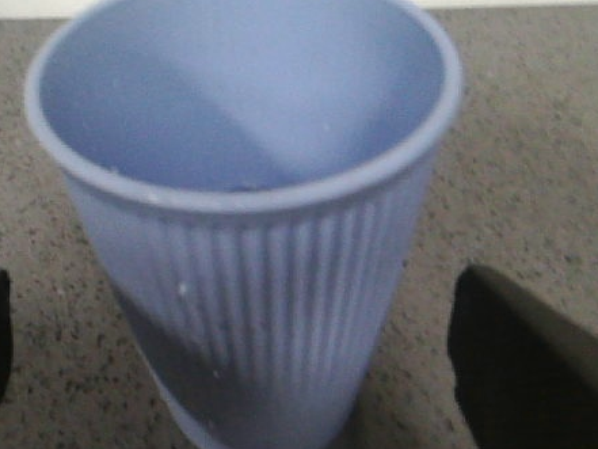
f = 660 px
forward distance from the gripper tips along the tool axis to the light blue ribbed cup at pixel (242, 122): 0.07 meters
